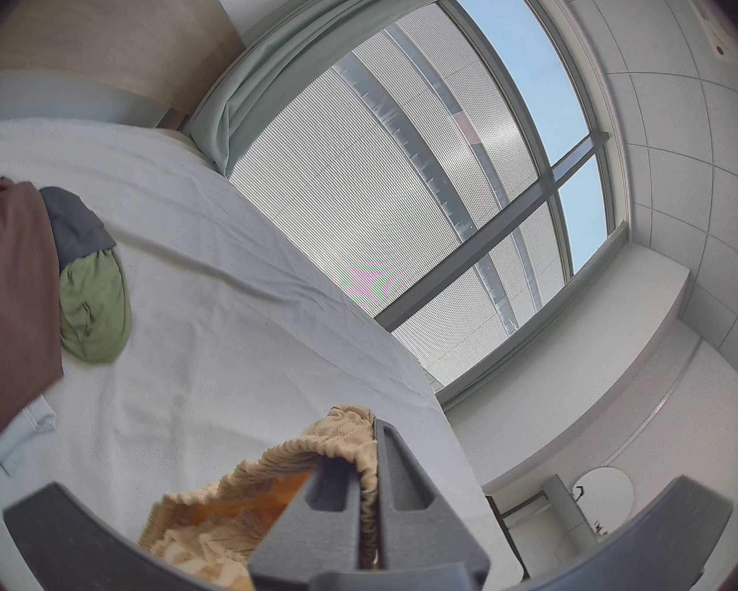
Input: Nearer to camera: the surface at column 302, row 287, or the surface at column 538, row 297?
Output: The surface at column 302, row 287
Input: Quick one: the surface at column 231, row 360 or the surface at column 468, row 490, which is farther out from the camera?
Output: The surface at column 468, row 490
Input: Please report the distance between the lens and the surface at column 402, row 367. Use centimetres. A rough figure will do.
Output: 115 centimetres
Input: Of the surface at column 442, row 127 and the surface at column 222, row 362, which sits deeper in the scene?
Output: The surface at column 442, row 127
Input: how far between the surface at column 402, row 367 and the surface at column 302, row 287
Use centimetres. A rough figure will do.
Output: 68 centimetres
